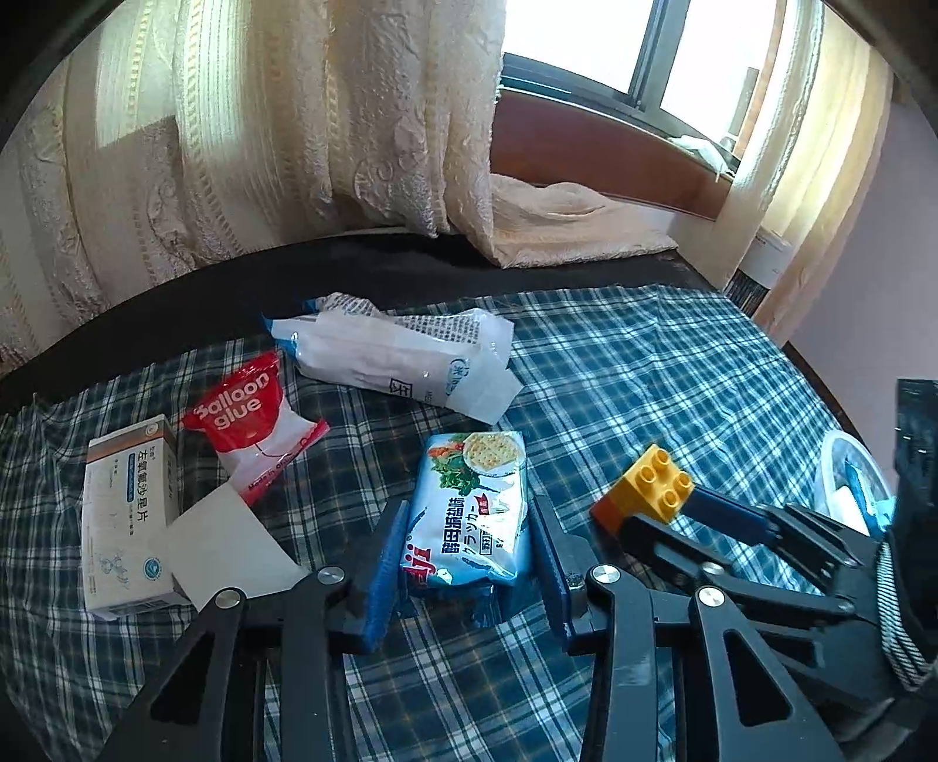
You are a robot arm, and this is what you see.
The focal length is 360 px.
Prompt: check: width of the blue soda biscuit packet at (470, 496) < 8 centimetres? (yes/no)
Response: Yes.

